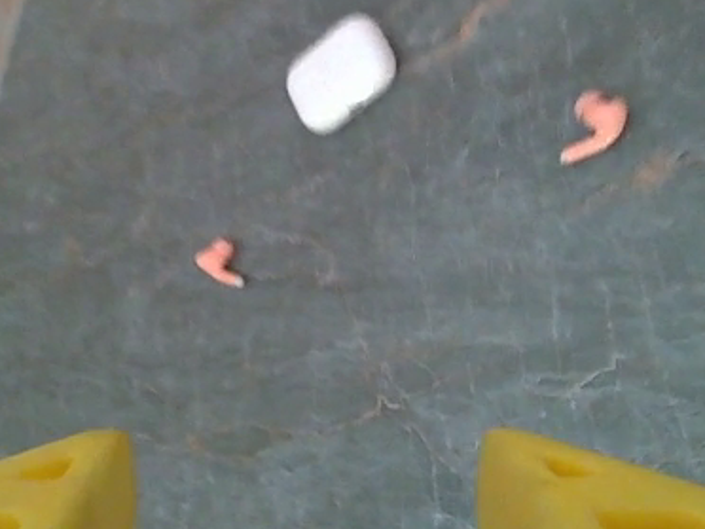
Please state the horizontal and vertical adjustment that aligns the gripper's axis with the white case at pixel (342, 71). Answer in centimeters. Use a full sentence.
The sideways and vertical offset from the gripper's axis to the white case at pixel (342, 71) is 1.9 centimeters to the right and 3.9 centimeters down.

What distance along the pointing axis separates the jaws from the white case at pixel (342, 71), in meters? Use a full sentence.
The approach depth from the fingertips to the white case at pixel (342, 71) is about 0.292 meters.

